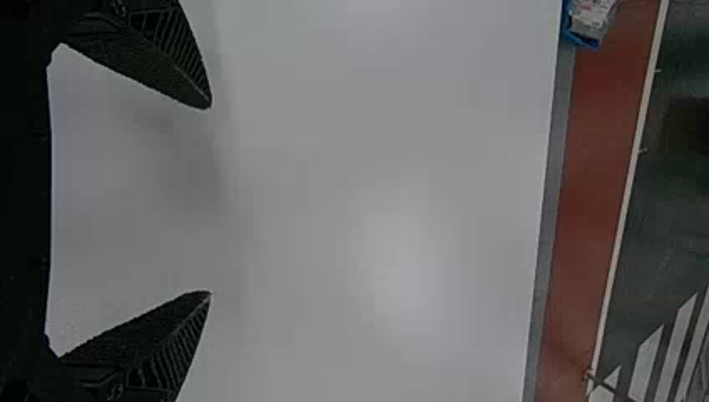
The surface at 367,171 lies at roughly 0.292m from the camera.
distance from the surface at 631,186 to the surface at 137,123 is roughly 3.077m
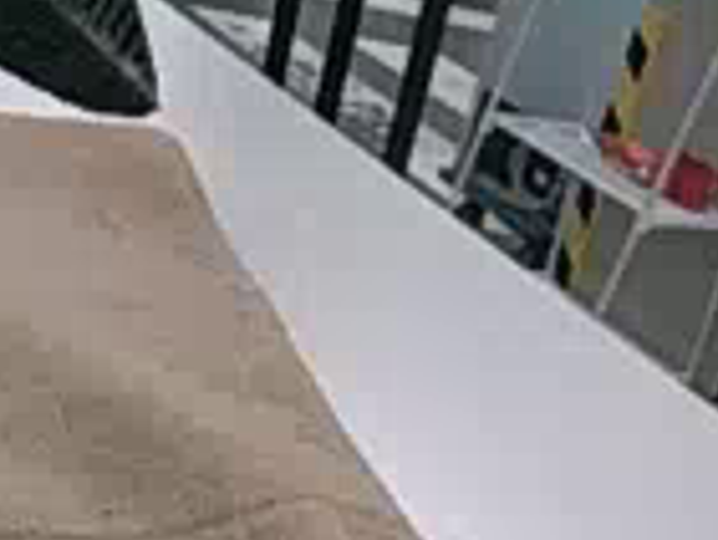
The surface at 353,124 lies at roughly 3.969m from the camera.
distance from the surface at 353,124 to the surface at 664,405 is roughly 3.520m
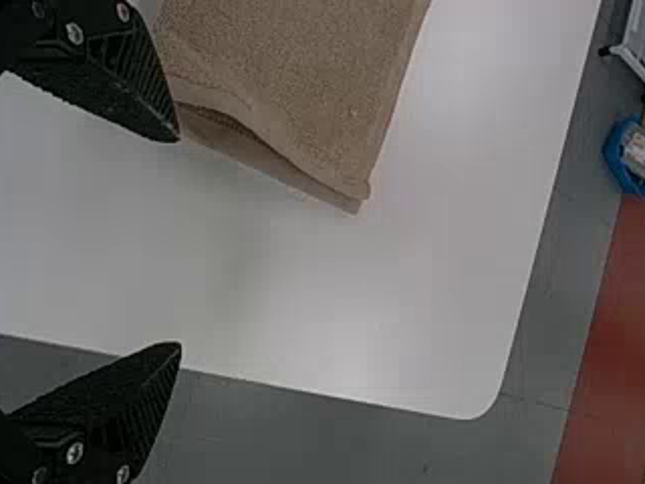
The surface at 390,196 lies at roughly 0.339m from the camera.
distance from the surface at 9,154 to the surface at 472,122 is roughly 0.328m
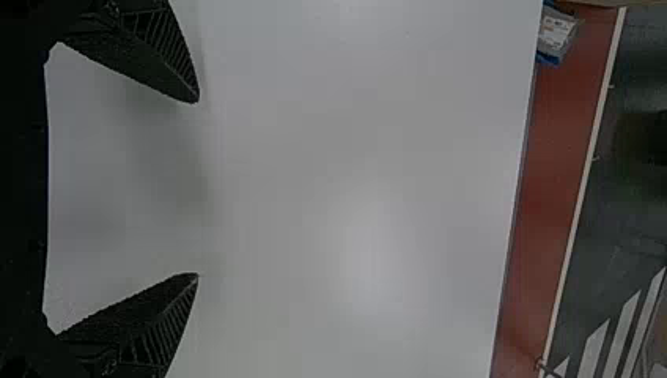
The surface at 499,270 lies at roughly 0.417m from the camera.
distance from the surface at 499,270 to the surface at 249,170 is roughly 0.342m
